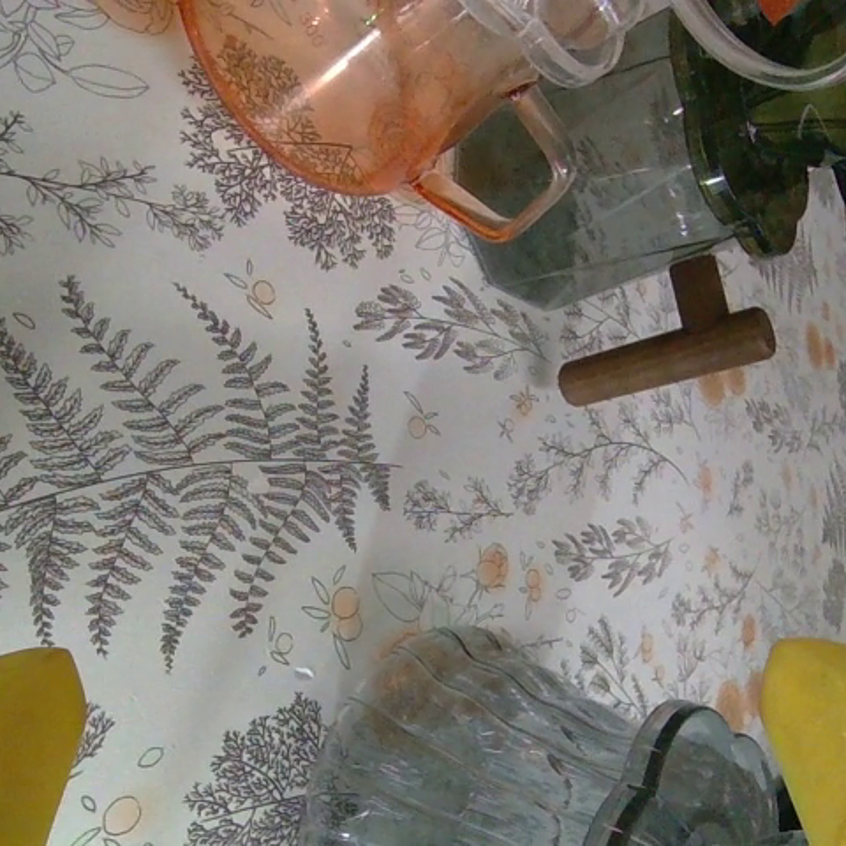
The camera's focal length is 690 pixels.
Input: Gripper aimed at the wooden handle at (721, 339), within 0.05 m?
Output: No.
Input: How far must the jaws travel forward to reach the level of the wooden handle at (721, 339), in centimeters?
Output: 15.9 cm.
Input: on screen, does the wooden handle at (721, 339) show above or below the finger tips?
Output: Above.
